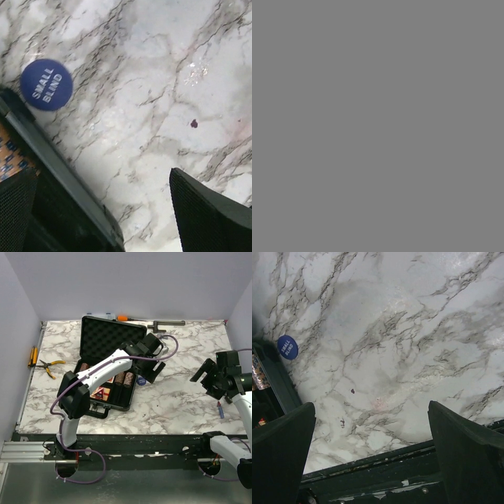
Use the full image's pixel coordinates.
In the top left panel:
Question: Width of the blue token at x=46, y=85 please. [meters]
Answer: 0.048 meters

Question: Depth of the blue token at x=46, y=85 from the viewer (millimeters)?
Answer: 247 millimeters

